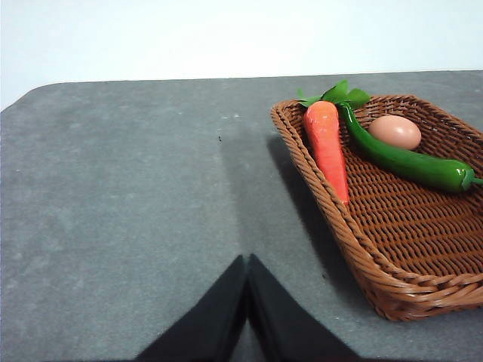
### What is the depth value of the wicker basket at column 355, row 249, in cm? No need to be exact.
roughly 21 cm

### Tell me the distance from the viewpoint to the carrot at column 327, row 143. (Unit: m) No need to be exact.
roughly 0.36 m

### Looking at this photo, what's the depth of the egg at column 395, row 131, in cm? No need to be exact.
roughly 40 cm

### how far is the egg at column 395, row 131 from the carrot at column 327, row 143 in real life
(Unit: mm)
roughly 94 mm

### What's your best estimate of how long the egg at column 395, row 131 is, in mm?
roughly 57 mm

